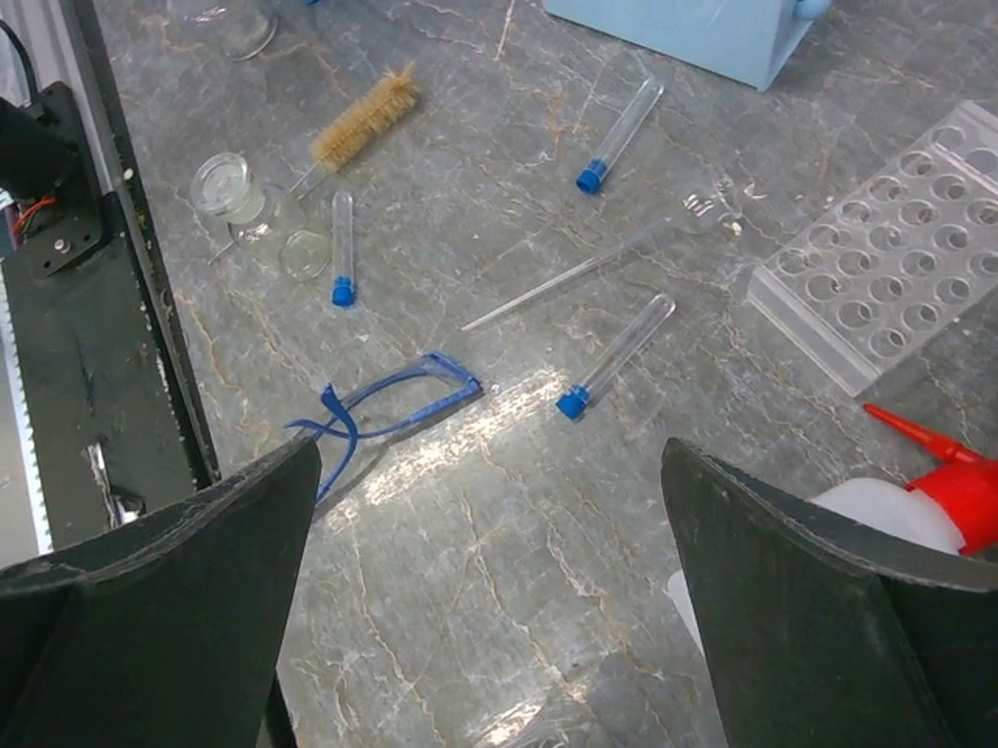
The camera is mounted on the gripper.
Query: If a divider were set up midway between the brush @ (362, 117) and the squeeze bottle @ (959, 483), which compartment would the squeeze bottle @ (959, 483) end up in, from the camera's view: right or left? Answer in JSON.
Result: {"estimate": "right"}
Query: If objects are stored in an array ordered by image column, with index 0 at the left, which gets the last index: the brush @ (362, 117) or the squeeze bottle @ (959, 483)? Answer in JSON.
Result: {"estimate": "the squeeze bottle"}
